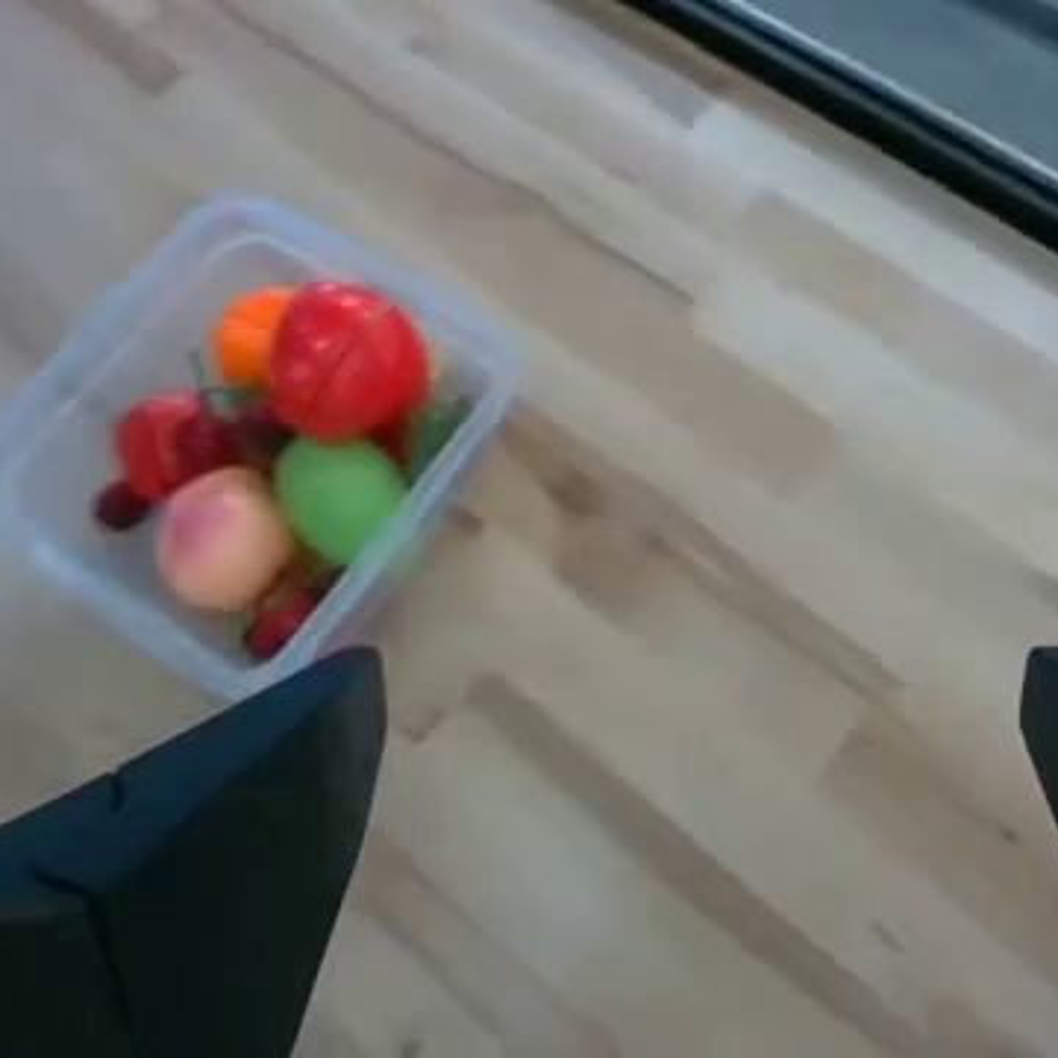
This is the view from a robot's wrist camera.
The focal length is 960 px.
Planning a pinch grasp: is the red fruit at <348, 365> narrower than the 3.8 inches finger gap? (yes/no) yes
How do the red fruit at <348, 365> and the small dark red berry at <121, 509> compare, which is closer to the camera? The red fruit is closer to the camera.
